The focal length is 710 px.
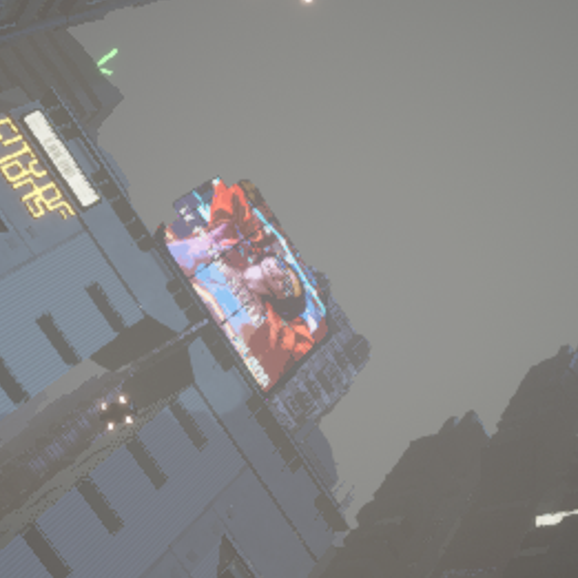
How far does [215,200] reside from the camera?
7524 cm

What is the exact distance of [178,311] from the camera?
66032mm

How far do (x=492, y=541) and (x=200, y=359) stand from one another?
32362 millimetres

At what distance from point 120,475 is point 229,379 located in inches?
627

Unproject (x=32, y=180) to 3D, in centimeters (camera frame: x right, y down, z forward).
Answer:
(-2211, -894, 5986)

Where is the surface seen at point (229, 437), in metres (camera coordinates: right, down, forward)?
(-5.76, 13.92, 64.15)

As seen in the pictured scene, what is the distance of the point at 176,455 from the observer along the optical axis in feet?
194

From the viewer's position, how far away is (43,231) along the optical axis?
58912 mm

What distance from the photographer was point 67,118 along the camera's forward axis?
6577 centimetres

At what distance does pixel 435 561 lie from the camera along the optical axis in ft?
233

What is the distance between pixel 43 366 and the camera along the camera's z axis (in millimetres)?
53659

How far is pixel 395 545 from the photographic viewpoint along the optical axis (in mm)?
74236

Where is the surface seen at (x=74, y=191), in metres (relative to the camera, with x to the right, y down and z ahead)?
(-19.31, -8.26, 62.69)

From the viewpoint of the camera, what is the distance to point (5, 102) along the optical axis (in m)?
65.2
